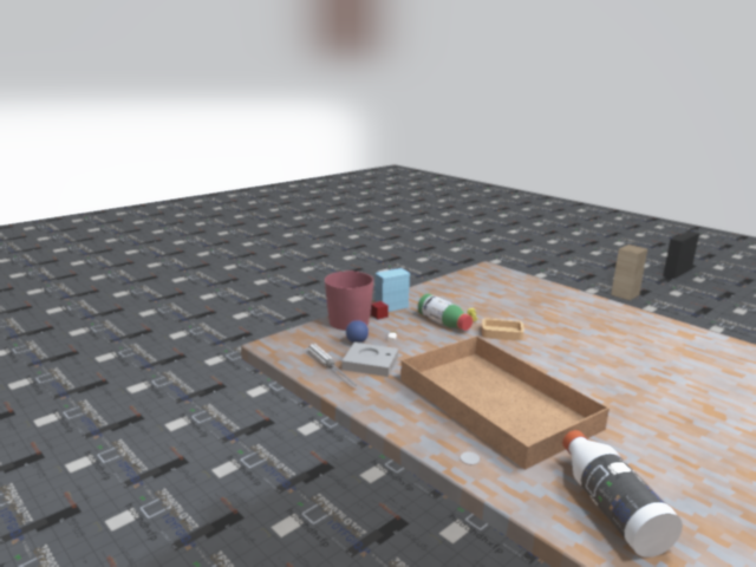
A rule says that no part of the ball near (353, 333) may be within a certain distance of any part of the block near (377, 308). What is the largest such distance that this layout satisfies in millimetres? About 86 millimetres.
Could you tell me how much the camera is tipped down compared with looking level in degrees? About 21°.
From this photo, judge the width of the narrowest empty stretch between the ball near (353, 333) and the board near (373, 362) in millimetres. About 14 millimetres.
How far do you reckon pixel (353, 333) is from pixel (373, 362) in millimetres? About 95 millimetres.
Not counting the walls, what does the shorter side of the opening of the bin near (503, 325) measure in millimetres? About 42 millimetres.
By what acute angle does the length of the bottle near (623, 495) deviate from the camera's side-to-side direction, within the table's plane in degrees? About 76°.
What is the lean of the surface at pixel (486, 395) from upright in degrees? About 90°.
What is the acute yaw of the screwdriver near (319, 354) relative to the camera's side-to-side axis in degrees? About 57°.
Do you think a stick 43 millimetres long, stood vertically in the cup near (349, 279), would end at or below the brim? Yep.
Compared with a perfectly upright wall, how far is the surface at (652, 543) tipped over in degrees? About 0°.
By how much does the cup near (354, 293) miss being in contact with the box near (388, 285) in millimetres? About 34 millimetres.
